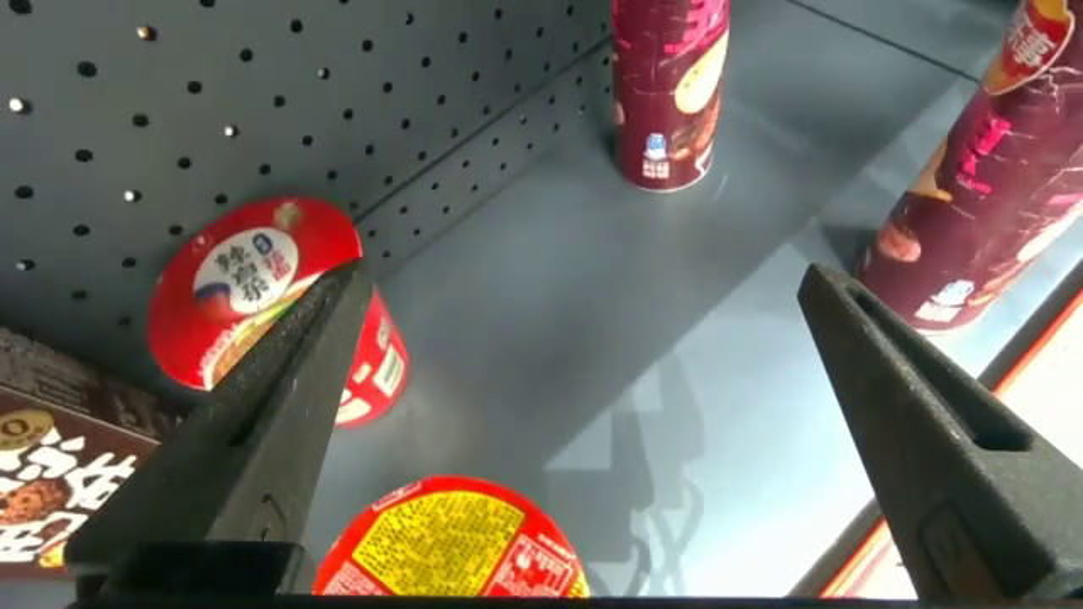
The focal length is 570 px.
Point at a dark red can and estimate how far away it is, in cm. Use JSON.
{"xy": [670, 39], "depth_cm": 27.1}
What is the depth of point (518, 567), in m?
0.175
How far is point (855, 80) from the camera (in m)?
0.398
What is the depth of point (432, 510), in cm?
18.8
